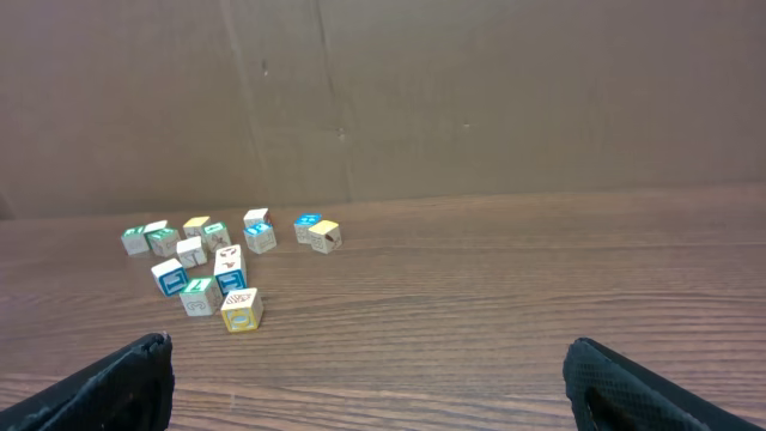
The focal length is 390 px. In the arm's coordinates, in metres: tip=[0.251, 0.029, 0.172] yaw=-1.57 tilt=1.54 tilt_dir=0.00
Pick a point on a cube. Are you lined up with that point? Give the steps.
Cube: pixel (200, 295)
Spot straight below the gripper: below the picture
Gap right in the picture ≈ -0.212 m
Gap up in the picture ≈ 0.258 m
Picture right, in the arm's axes = (cos(yaw), sin(yaw)) = (cos(-1.57), sin(-1.57)) = (0.001, -1.000)
Picture up, in the arm's axes = (-sin(yaw), cos(yaw)) = (1.000, 0.001)
Move = gap right · picture right + gap up · picture up = -0.212 · (0.001, -1.000) + 0.258 · (1.000, 0.001) = (0.258, 0.212) m
New position = tip + move = (0.251, 0.029) + (0.258, 0.212) = (0.509, 0.241) m
Distance to move = √(0.258² + 0.212²) = 0.334 m
Lined up (within 0.02 m)? 0.334 ≥ 0.02, so no
